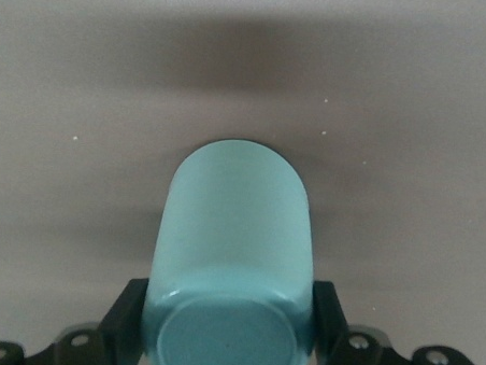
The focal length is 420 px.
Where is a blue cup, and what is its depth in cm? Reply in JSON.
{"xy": [227, 314], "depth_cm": 12.6}
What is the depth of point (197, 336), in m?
0.13
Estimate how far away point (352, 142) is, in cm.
19.4
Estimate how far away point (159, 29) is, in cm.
17.6
